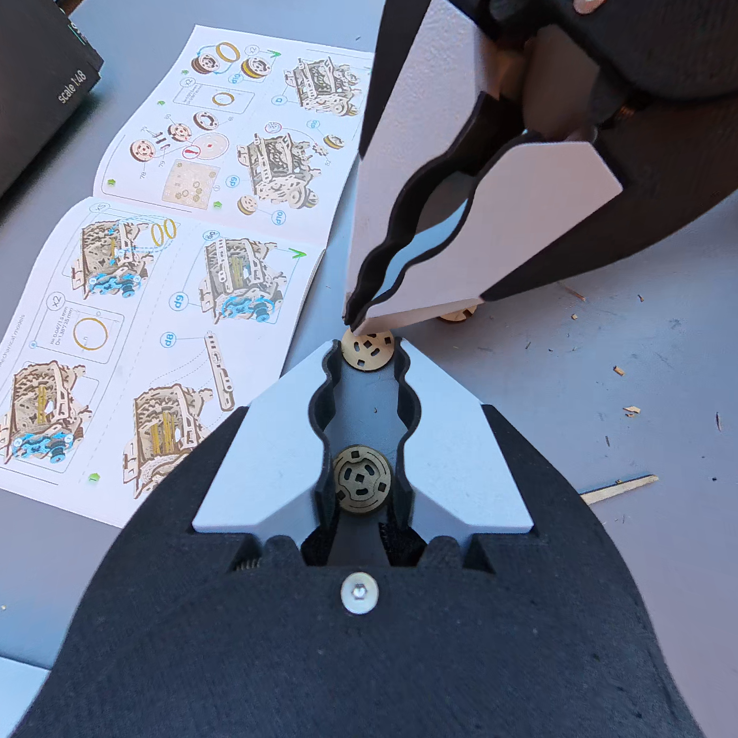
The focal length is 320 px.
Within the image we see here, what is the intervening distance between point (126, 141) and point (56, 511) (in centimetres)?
20.3

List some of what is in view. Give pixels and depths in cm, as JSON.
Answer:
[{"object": "thin wooden strip", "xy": [618, 488], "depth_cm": 13.2}, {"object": "instruction booklet", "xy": [187, 280], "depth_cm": 16.3}, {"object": "small wooden disc", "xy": [368, 349], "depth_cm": 15.2}]

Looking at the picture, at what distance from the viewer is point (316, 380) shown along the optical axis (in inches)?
4.15

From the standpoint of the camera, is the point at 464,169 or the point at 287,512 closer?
the point at 287,512

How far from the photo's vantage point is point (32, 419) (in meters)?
0.149

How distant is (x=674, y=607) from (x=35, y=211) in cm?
36.2

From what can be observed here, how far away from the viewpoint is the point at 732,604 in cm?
12.1

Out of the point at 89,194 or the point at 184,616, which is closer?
the point at 184,616

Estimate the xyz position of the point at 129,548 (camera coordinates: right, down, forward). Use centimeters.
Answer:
(-4.5, 3.4, 6.0)

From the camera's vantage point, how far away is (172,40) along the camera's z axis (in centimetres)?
22.1

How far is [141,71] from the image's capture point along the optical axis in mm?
213

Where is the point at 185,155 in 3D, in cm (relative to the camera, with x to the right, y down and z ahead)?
(-10.6, -12.4, 18.6)

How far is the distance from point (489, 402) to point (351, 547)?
0.285 feet

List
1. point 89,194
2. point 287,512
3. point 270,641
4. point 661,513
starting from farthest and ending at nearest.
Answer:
1. point 89,194
2. point 661,513
3. point 287,512
4. point 270,641

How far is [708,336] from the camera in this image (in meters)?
0.152

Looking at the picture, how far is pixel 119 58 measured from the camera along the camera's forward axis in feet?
0.711

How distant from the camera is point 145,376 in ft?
0.501

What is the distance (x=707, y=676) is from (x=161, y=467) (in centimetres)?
22.8
